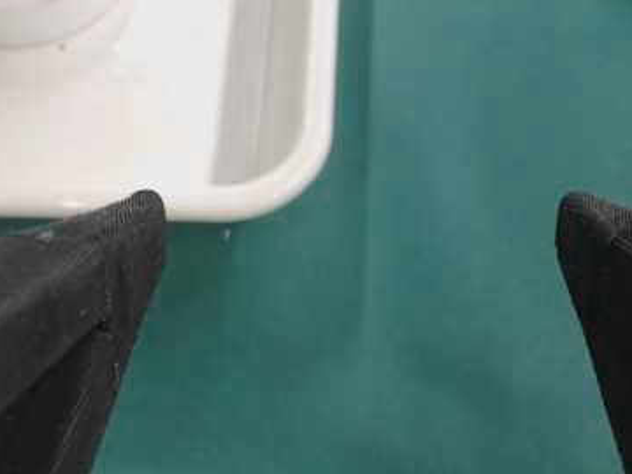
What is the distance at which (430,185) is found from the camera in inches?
14.90

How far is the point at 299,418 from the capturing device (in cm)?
34.0

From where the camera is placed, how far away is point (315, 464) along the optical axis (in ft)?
1.092

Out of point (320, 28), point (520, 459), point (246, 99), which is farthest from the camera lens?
point (246, 99)

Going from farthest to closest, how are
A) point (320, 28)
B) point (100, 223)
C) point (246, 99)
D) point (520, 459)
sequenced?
point (246, 99) → point (320, 28) → point (520, 459) → point (100, 223)

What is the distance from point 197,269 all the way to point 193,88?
0.238ft

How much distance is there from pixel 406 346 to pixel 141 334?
83 millimetres

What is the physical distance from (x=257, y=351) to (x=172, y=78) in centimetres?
11.1

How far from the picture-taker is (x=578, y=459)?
33.1cm

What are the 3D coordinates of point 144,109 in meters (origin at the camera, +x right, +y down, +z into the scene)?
(-0.061, -0.045, 0.395)

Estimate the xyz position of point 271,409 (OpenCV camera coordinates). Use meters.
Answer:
(-0.013, 0.052, 0.341)

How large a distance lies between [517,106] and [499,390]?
0.108 metres

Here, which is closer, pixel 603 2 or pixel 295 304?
pixel 295 304

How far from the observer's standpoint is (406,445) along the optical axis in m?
0.335

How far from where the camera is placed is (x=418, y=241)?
0.368 meters

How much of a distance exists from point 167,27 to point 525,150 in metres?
0.140

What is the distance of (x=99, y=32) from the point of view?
0.412m

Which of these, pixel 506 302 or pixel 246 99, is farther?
pixel 246 99

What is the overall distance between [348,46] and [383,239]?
0.082 meters

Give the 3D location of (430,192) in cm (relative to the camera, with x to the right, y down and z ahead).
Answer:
(3.9, -1.5, 37.7)

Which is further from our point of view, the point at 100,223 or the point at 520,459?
the point at 520,459

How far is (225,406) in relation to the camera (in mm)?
342

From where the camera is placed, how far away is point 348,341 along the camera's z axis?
1.153 feet
